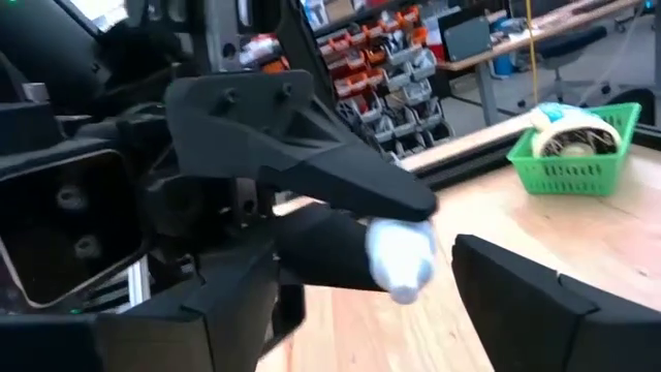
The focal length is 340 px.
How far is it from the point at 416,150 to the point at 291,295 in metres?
2.047

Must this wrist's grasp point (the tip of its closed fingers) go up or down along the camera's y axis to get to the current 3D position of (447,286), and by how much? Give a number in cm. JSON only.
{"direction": "down", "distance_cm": 8.4}

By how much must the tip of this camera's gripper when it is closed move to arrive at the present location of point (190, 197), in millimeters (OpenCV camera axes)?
(-62, -15, 13)

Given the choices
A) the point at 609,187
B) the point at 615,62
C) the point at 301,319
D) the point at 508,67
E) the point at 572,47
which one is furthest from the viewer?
the point at 508,67

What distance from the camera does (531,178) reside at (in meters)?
0.414

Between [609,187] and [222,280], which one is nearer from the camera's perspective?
[222,280]

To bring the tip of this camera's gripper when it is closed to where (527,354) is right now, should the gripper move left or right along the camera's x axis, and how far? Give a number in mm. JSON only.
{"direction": "right", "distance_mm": 31}

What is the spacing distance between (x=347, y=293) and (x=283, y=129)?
1.012ft

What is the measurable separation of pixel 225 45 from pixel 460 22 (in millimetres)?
2043

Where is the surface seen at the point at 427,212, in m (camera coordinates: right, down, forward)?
(0.023, 0.006, 0.080)

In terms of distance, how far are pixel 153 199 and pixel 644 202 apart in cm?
45.1

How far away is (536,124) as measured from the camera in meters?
0.433

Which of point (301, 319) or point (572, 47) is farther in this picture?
point (572, 47)

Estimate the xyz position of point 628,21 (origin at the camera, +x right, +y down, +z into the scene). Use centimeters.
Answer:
(264.1, -148.2, 295.1)

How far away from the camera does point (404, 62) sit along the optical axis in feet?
6.324

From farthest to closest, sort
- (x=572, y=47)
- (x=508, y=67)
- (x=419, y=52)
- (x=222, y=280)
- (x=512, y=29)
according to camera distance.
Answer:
1. (x=508, y=67)
2. (x=572, y=47)
3. (x=512, y=29)
4. (x=419, y=52)
5. (x=222, y=280)

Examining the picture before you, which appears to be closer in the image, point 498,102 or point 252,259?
point 252,259

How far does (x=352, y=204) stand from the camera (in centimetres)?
8.7

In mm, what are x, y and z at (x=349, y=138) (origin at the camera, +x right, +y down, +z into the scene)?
(6, -16, 109)

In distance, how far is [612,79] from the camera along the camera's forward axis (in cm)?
259.2

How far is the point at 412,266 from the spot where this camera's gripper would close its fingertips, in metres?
0.040

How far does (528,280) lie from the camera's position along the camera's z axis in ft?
0.233

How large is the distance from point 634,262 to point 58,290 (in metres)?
0.395

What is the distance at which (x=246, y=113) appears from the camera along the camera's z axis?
0.361 feet

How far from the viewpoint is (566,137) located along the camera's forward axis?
0.371 meters

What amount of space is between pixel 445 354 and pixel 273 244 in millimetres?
245

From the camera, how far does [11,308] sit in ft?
0.319
